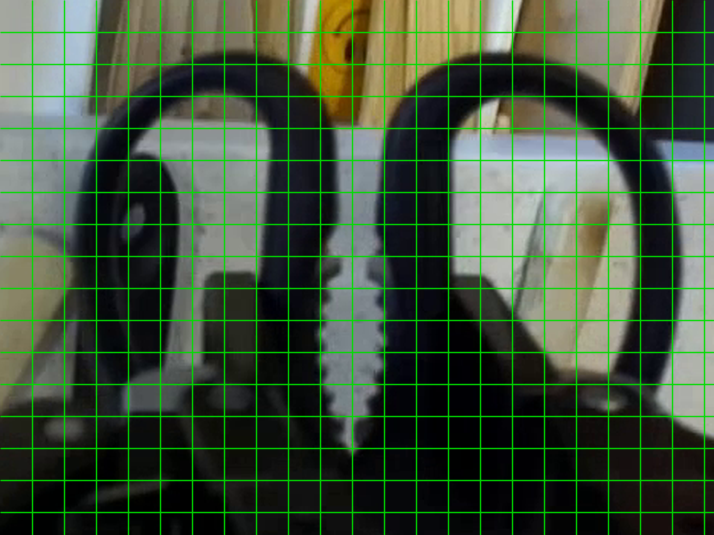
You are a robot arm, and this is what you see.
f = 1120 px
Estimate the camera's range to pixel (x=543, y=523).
It's roughly 13.4 cm from the lens.
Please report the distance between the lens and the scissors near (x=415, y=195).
Maybe 16.6 cm.
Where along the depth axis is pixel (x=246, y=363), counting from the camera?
Depth: 13.7 cm.
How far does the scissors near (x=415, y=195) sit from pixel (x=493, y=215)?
The distance is about 22.4 cm.
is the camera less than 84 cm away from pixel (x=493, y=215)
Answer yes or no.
Yes.
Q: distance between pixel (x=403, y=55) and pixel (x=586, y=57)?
I get 8.3 cm.
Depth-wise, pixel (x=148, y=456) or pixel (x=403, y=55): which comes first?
That would be pixel (x=148, y=456).
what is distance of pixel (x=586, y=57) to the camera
Its depth is about 51.0 cm.
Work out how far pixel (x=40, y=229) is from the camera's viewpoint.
It's roughly 30.5 cm from the lens.
